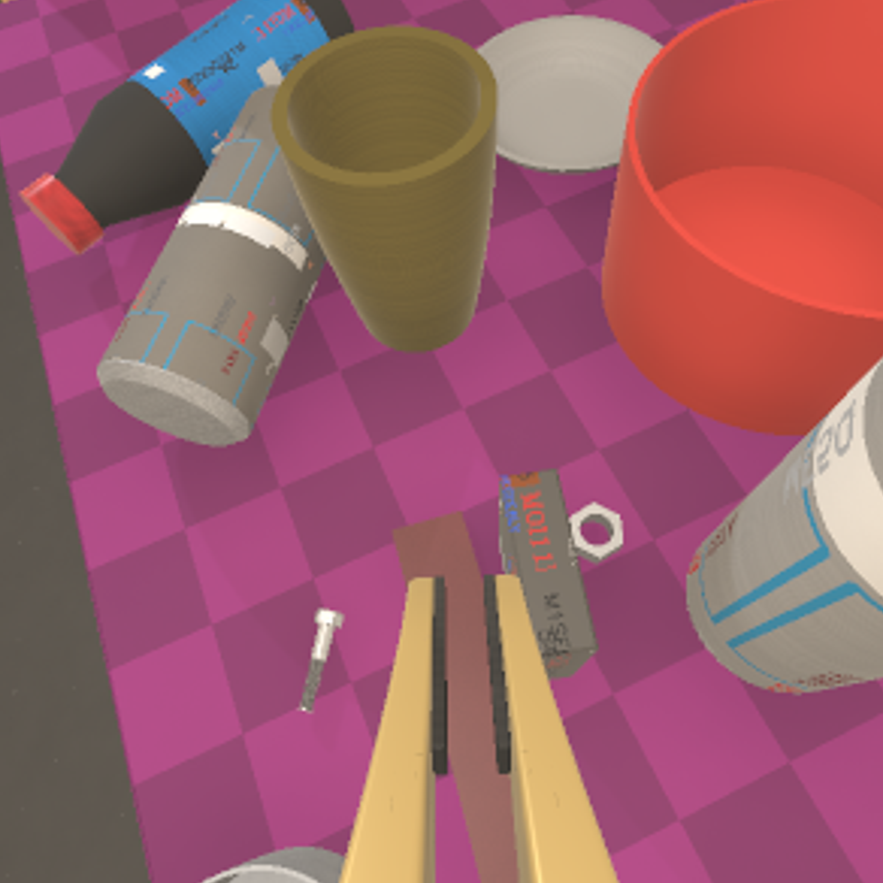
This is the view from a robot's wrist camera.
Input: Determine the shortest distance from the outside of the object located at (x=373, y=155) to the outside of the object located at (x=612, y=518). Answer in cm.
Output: 8.2 centimetres
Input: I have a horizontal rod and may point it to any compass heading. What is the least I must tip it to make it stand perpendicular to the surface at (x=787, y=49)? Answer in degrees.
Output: 2 degrees
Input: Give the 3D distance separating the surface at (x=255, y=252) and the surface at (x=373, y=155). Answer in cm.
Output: 5.3 centimetres
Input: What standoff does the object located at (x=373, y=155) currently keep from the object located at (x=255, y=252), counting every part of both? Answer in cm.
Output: 0.7 centimetres
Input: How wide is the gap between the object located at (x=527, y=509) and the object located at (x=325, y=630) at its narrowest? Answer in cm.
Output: 5.3 centimetres
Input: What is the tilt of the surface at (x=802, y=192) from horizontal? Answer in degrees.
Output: 0 degrees
